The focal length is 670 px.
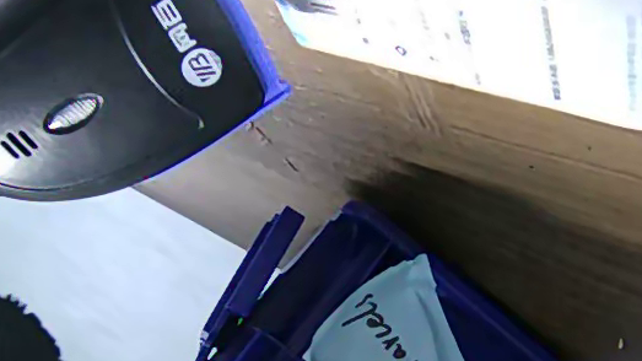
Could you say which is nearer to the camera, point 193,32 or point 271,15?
point 193,32

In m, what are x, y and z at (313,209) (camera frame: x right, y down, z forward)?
(-0.005, 0.022, 0.501)

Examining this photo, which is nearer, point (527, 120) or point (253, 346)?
point (527, 120)

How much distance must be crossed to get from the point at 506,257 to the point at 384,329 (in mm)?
79

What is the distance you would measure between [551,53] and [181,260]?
0.713m

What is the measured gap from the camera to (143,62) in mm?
189

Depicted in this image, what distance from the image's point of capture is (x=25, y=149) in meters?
0.195

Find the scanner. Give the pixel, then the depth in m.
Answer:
(90, 65), 0.188 m

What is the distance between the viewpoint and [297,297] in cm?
38.0

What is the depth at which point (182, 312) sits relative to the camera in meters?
0.791

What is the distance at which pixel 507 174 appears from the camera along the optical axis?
1.001 feet

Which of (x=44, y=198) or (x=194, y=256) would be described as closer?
(x=44, y=198)

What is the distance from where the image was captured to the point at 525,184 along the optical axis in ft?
0.987

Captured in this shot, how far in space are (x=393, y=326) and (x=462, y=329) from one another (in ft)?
0.139

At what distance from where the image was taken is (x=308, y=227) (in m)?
0.533

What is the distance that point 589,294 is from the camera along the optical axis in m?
0.334

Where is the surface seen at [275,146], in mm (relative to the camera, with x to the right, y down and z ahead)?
(-29, -21, 463)

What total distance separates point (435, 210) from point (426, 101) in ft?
0.293
